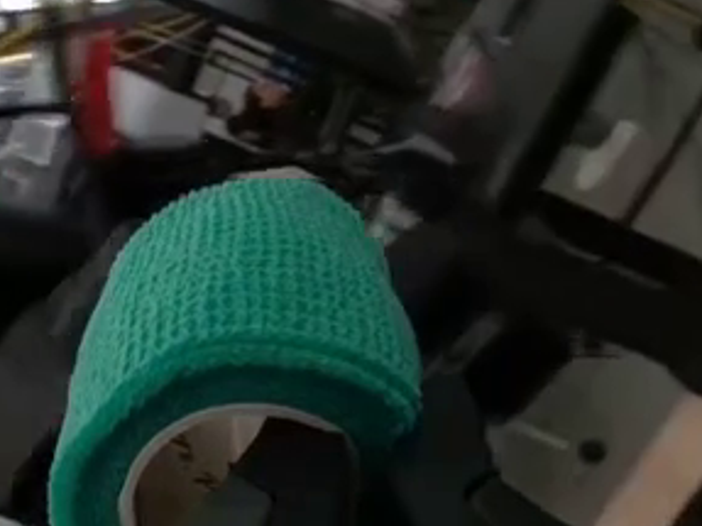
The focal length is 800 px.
### Let me know the depth of the spot at pixel (580,116).
[A] 9.4 cm
[B] 98.2 cm
[C] 20.6 cm
[D] 45.0 cm
B

### Let me know the depth of the spot at pixel (563,123).
[A] 337.4 cm
[B] 52.7 cm
[C] 181.7 cm
[D] 97.8 cm
D

### Let me know the depth of the spot at pixel (673,439).
[A] 144.9 cm
[B] 27.2 cm
[C] 47.6 cm
[D] 83.0 cm
D

### Let me know the depth of the spot at pixel (160,358).
[A] 18.0 cm
[B] 8.5 cm
[C] 4.1 cm
B

